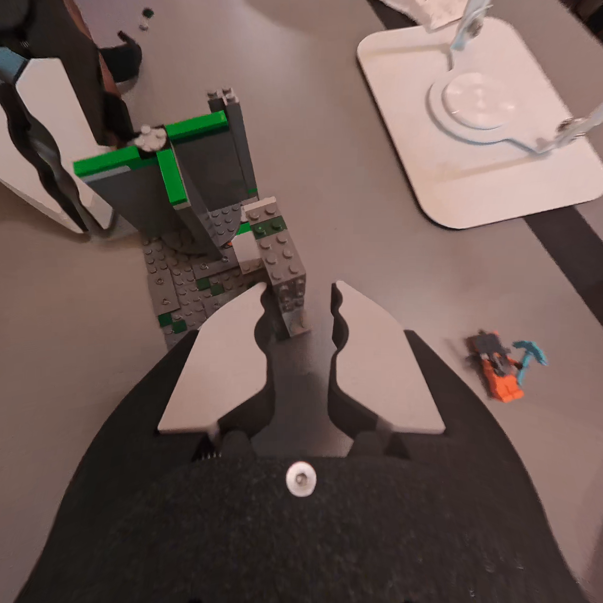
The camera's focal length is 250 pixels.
<question>Say how much deeper the point at x=470, y=72 sits than the grey studded baseplate at x=169, y=287. In mm, please. Leave out the unit.</question>
<answer>54</answer>
<question>What's the z-distance of the teal pickaxe at x=531, y=352 from the camera, in mm? Leave out the unit.</question>
<answer>157</answer>
<question>Please estimate how far the white tray at x=408, y=156 lies from the teal pickaxe at x=531, y=352. In mm, please. Leave out the unit.</question>
<answer>175</answer>
<question>Work out how far the point at x=549, y=49 is from the camera's viewpoint. In mm, please. Leave out the unit.</question>
<answer>259</answer>
